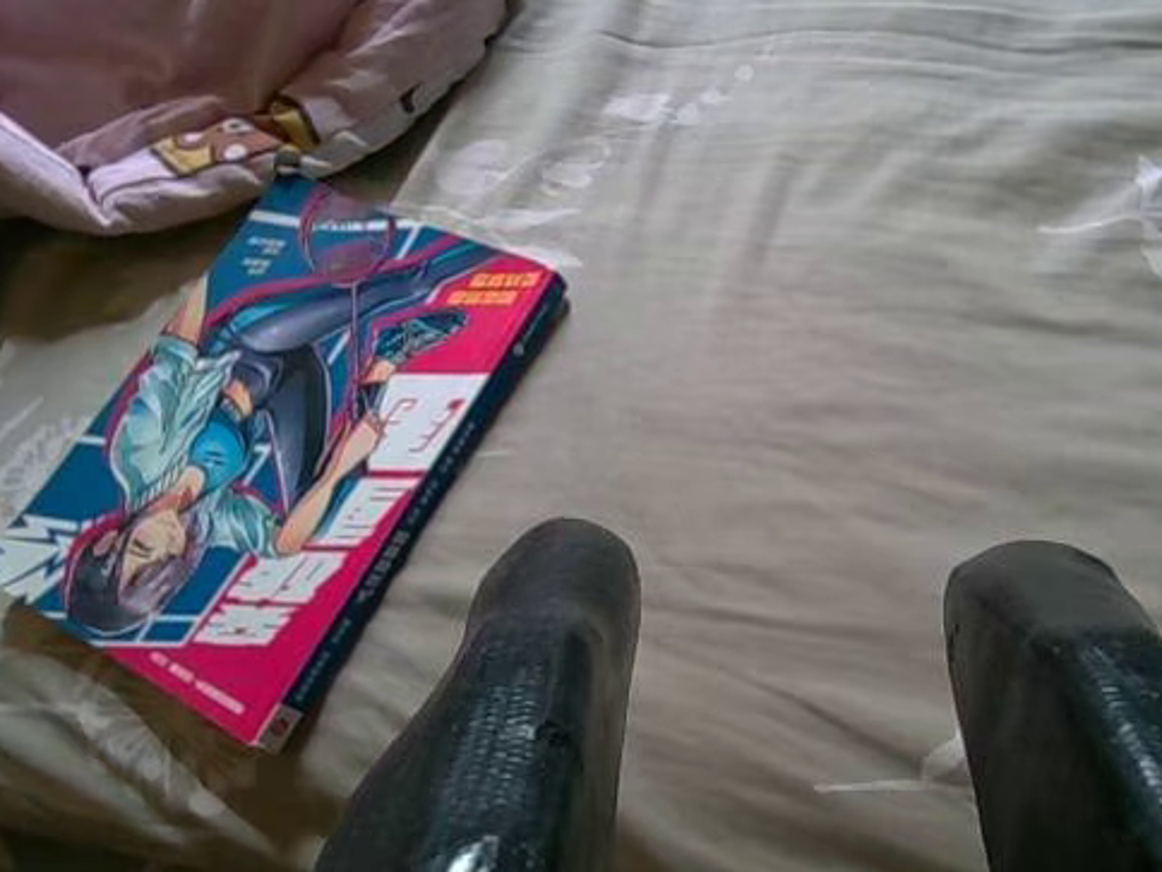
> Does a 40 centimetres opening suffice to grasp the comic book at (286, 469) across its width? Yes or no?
yes
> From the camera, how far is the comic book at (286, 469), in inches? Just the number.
14.3
